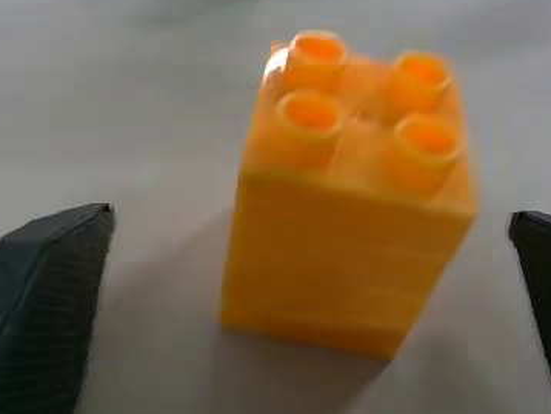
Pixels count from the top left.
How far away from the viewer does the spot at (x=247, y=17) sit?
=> Estimated at 7.1 inches.
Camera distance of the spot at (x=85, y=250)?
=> That's 3.4 inches.
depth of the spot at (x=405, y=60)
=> 3.6 inches or so.
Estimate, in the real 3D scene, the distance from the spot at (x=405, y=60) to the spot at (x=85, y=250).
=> About 2.2 inches, straight-line.
